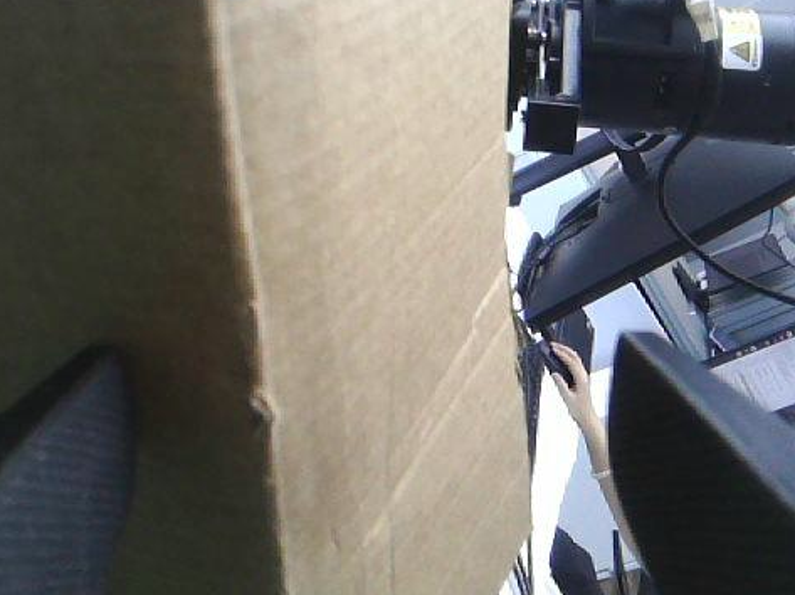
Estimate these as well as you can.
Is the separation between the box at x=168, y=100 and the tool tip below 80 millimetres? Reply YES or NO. YES.
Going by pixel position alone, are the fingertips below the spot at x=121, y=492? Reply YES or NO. NO.
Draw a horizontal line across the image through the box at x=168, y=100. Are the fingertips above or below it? Below.
